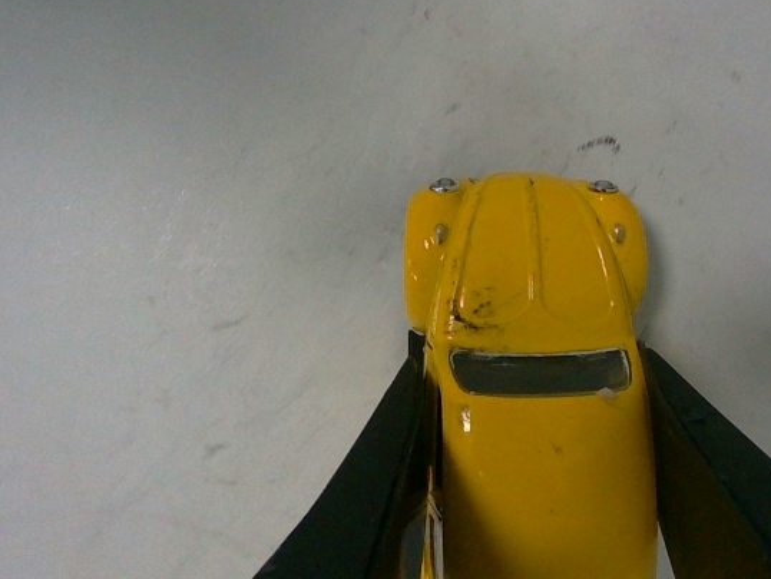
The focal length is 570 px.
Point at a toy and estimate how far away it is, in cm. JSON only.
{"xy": [533, 364], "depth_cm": 8.8}
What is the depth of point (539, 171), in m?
0.124
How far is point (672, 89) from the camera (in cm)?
13.1
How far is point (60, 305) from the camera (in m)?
0.112
